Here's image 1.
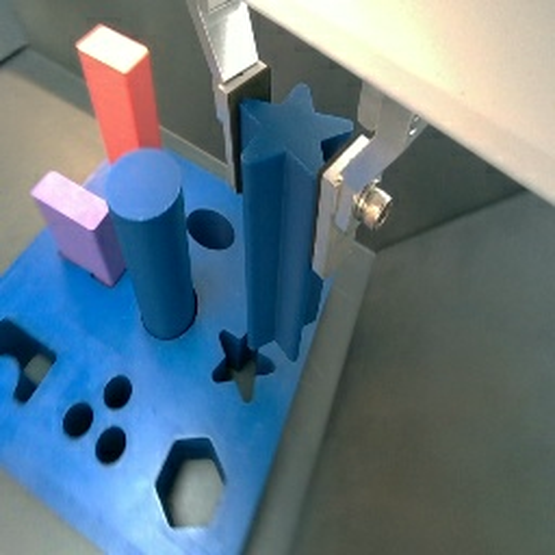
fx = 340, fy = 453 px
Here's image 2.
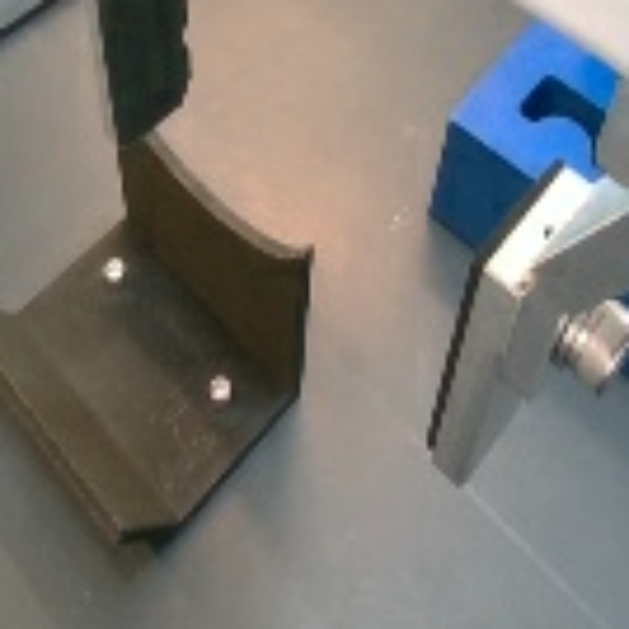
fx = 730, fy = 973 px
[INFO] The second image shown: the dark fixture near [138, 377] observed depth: 333 mm
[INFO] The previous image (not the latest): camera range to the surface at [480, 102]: 64 mm
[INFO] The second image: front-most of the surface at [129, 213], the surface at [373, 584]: the surface at [373, 584]
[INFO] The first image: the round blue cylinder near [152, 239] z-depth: 180 mm
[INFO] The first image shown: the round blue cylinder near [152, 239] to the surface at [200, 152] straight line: 252 mm
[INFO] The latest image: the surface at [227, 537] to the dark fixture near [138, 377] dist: 72 mm
